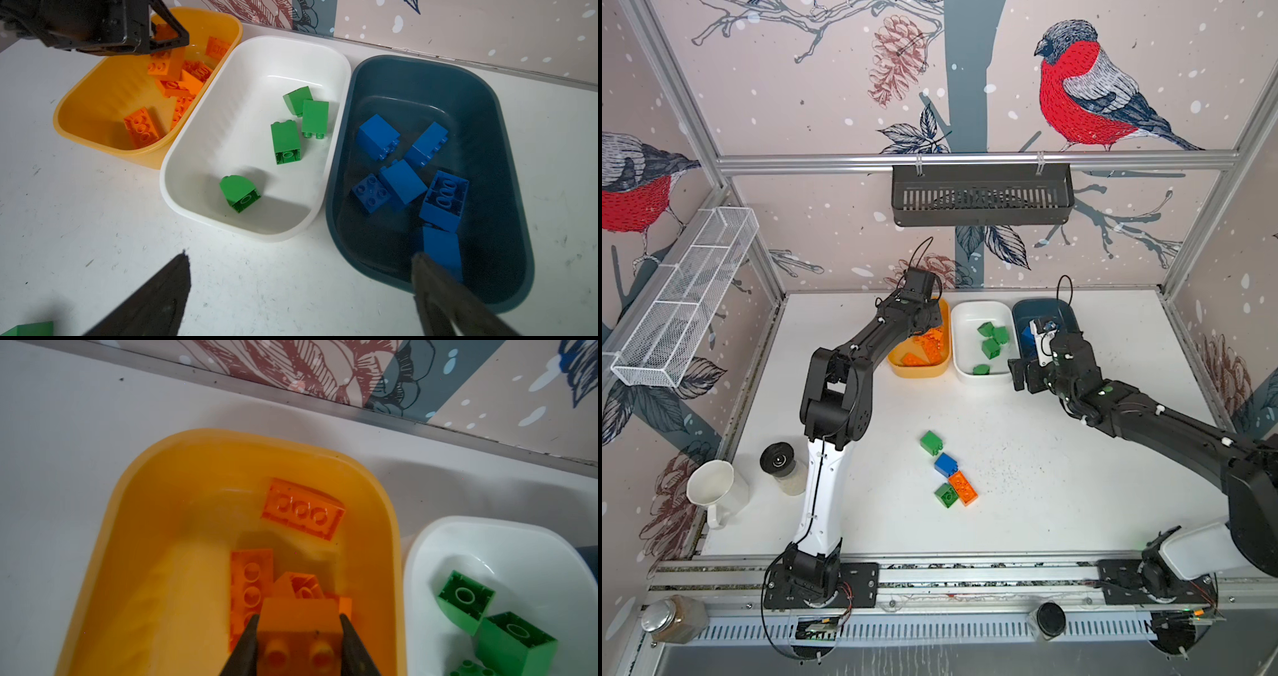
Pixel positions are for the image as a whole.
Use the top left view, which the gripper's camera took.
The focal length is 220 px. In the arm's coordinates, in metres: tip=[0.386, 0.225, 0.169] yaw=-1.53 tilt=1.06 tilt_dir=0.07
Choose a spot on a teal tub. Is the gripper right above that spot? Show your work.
Teal tub: pixel (500, 133)
Where the gripper would land: (306, 282)
Error right in the picture ~ 0.201 m
Error up in the picture ~ 0.118 m
Picture right, in the arm's axes = (cos(yaw), sin(yaw)) = (cos(-1.53), sin(-1.53)) = (0.041, -0.999)
Picture up, in the arm's axes = (-sin(yaw), cos(yaw)) = (0.999, 0.041)
Move = error right * picture right + error up * picture up = 0.201 * (0.041, -0.999) + 0.118 * (0.999, 0.041) = (0.126, -0.196) m
New position = tip + move = (0.386, 0.225) + (0.126, -0.196) = (0.512, 0.029) m
Distance to move = sqrt(0.126**2 + (-0.196)**2) = 0.233 m
Lined up (within 0.02 m)? 0.233 >= 0.02, so no
